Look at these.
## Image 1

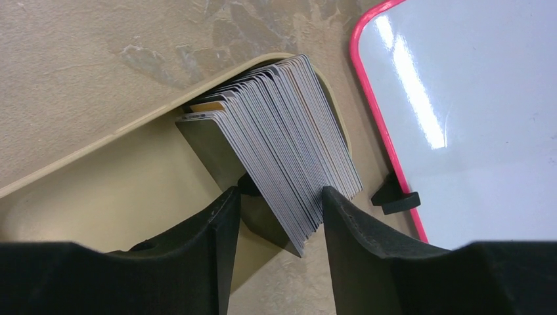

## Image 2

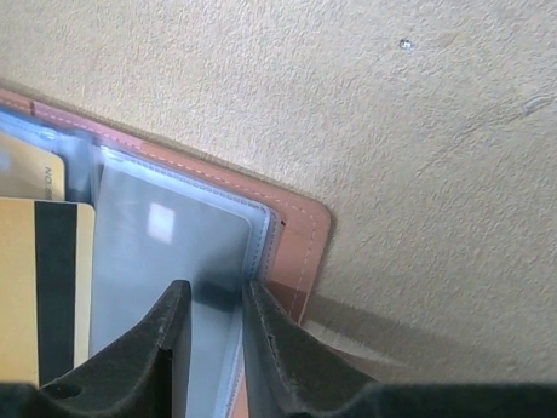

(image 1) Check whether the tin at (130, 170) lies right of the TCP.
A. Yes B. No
B.
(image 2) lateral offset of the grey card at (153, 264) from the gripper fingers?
0.020 meters left
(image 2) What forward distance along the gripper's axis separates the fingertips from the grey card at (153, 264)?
0.014 meters
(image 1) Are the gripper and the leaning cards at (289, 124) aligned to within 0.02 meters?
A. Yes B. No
B.
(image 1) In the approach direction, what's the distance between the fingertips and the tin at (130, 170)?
0.009 meters
